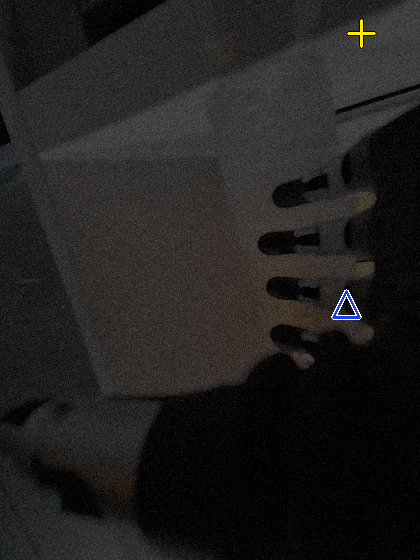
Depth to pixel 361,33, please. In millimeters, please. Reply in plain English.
Seen from the camera, pixel 361,33 lies at a depth of 135 millimetres.

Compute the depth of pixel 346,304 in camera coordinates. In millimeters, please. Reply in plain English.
The z-distance from the camera to pixel 346,304 is 125 millimetres.

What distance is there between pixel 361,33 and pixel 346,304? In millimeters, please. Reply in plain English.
The straight-line distance between pixel 361,33 and pixel 346,304 is 108 millimetres.

